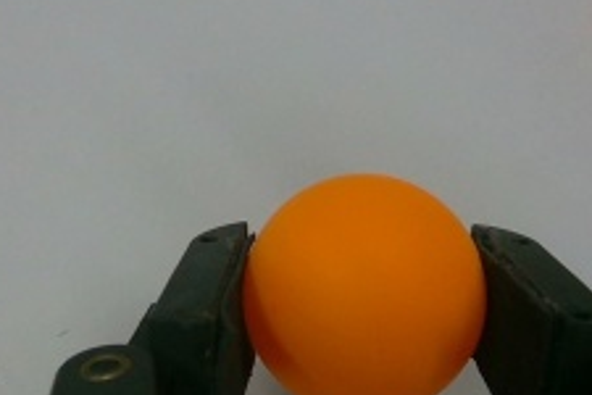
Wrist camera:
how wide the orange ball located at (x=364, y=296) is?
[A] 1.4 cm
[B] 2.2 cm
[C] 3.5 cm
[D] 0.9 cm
C
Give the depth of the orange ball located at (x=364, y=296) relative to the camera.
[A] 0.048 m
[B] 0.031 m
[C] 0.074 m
C
